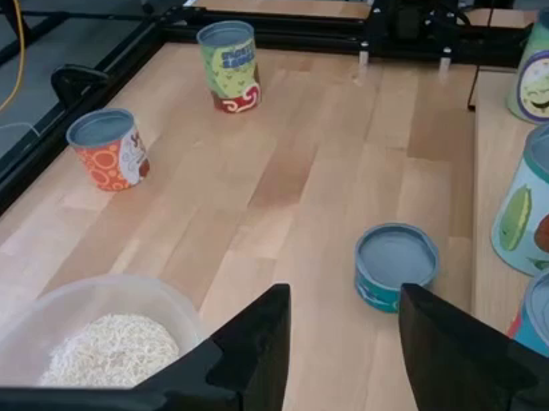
1. If I poke the bowl seen at (12,362) on its right side, will it slide toward the centre of the photo?
no
2. If this photo were mirrored left to right, would the part of the bowl seen at (12,362) end up on the right half?
yes
